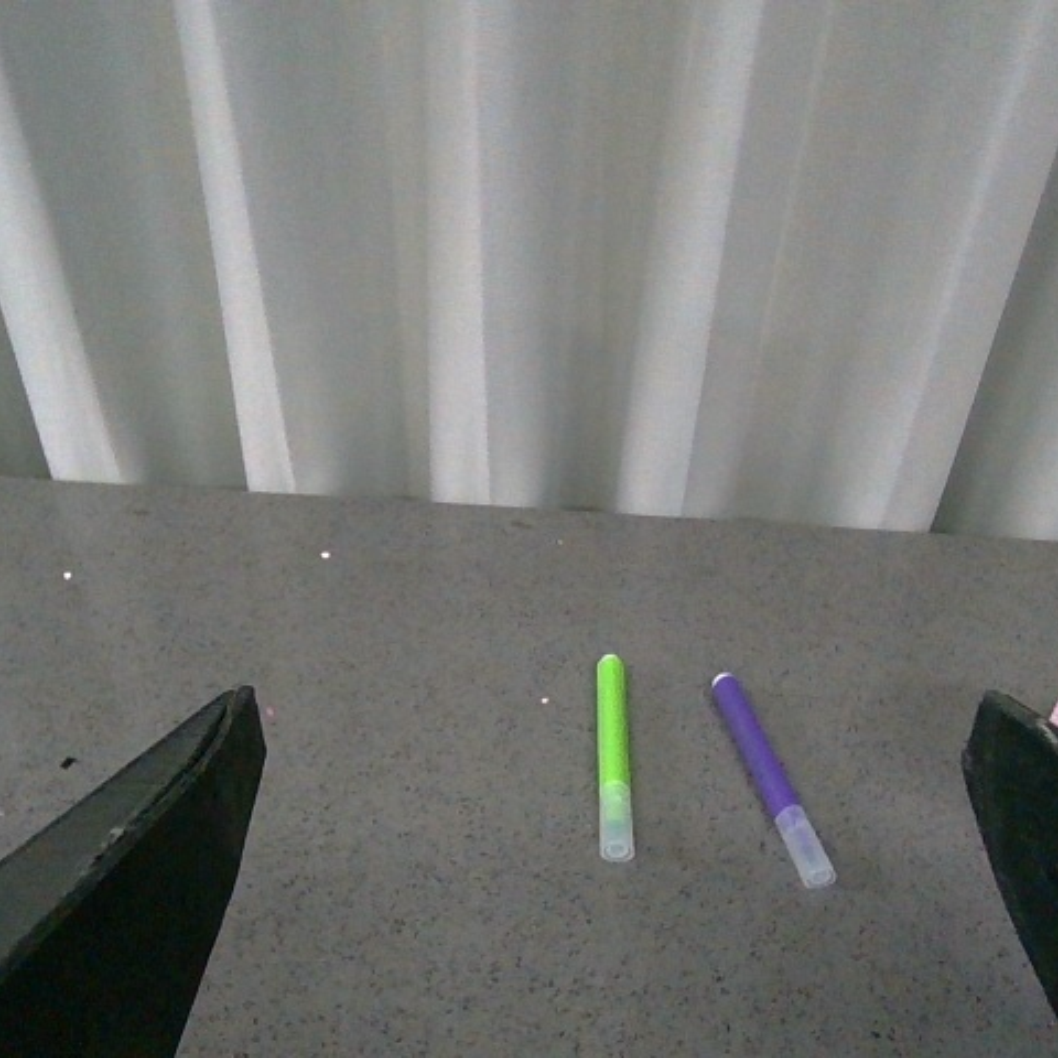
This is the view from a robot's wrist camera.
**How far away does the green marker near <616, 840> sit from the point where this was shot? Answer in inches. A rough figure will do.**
16 in

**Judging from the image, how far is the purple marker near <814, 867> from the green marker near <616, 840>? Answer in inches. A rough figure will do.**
4 in

